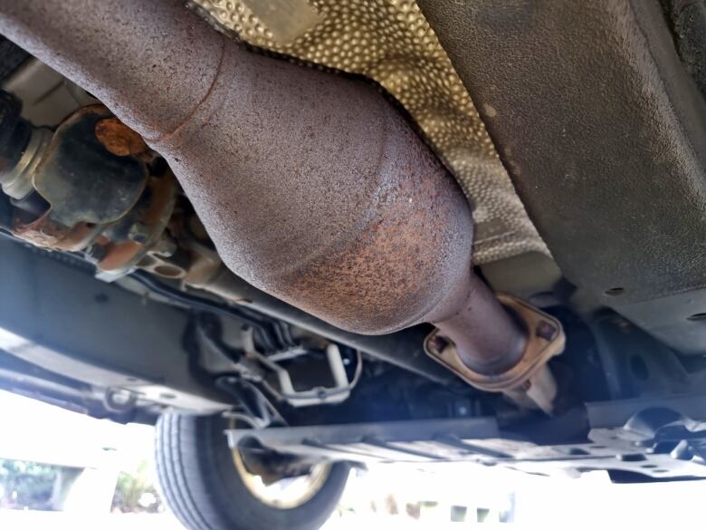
the metal bracket at pixel 526,371_width = 12 cm
depth at the metal bracket at pixel 526,371 = 78 cm
